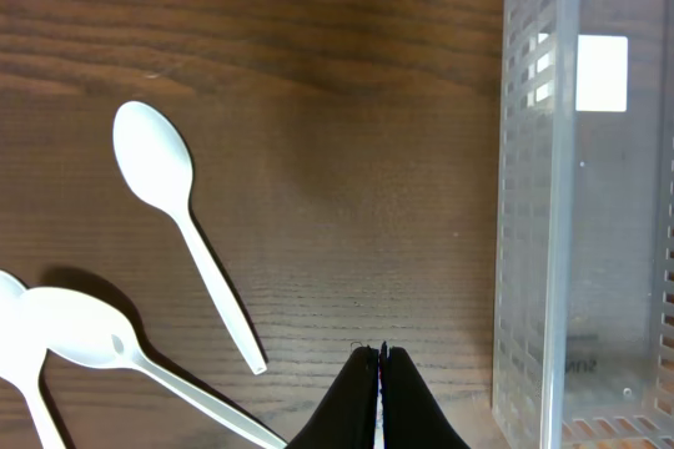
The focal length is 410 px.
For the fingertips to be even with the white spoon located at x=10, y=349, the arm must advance 9.7 centimeters.
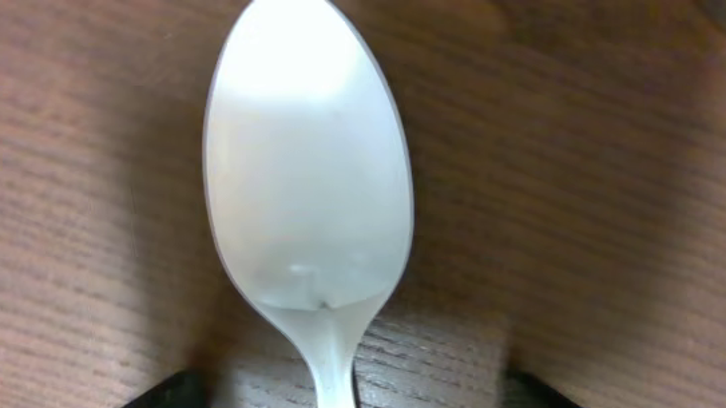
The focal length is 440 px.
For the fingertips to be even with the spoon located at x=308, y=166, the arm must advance 0.6 centimeters.
